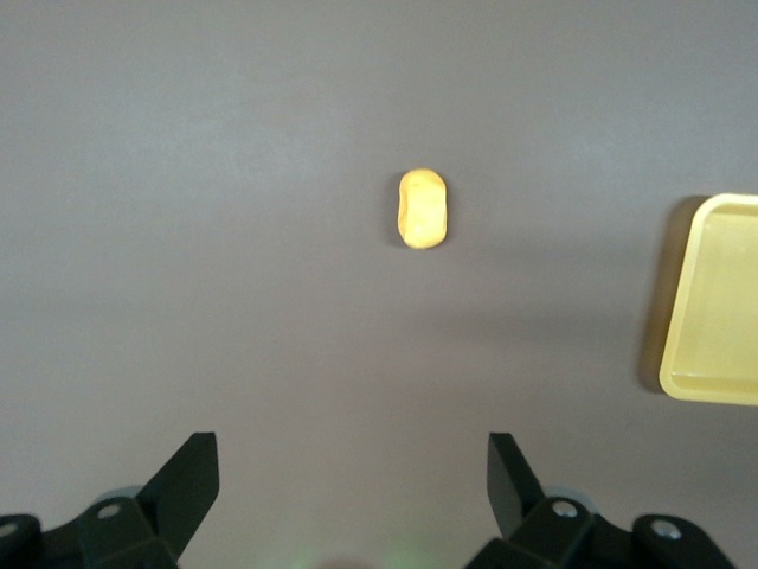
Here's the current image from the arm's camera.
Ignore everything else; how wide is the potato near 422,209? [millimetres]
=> 57 millimetres
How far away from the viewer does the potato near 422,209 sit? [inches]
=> 20.7 inches
